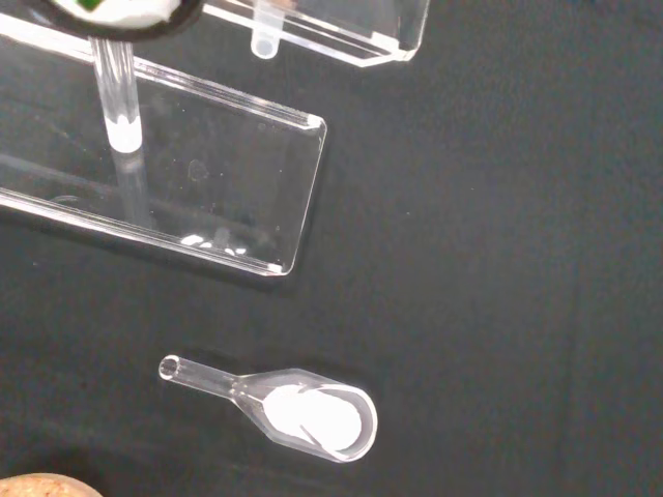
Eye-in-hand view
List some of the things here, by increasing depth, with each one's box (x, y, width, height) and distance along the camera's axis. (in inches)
clear plastic tray: [204, 0, 226, 67]; 6.4 in
clear plastic tube: [90, 37, 52, 116]; 10.4 in
clear plastic tube: [160, 355, 78, 47]; 11.9 in
clear plastic scoop: [158, 355, 219, 108]; 12.1 in
clear plastic tray: [0, 13, 326, 262]; 13.4 in

